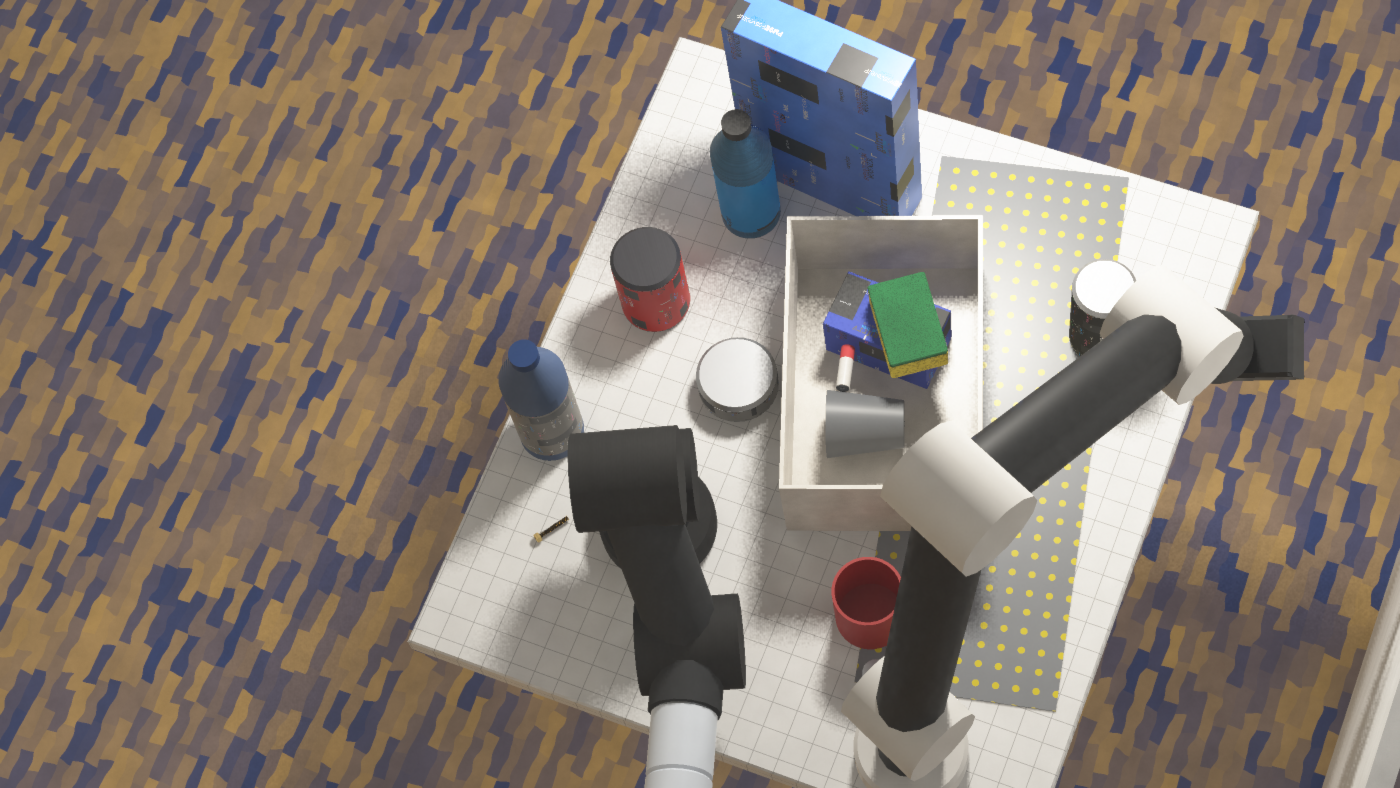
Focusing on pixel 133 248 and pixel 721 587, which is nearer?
pixel 721 587

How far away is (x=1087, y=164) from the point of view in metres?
3.029

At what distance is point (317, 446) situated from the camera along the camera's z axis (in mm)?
3925

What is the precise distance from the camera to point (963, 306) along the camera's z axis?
2.972 m

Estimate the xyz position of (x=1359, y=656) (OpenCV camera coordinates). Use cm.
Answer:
(85.9, 34.2, 366.8)

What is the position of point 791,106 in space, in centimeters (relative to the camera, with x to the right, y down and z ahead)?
(9.3, -29.3, 287.1)

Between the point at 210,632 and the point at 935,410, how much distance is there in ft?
4.325

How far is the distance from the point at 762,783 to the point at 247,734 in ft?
2.281

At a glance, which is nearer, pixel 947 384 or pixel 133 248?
pixel 947 384

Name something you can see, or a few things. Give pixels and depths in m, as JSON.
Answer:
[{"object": "bottle", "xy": [539, 400], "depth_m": 2.818}, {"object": "mug", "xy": [865, 601], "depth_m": 2.853}]

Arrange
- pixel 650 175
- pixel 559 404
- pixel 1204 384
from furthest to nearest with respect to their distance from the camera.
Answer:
pixel 650 175 → pixel 559 404 → pixel 1204 384

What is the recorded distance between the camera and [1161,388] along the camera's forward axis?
2466 mm

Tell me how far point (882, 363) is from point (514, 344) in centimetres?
40.0

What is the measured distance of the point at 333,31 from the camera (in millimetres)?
4187

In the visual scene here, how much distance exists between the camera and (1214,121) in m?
3.991

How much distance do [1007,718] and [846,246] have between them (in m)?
0.524

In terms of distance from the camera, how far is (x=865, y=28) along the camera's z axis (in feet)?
13.463

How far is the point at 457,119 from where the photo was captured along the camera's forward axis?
161.74 inches
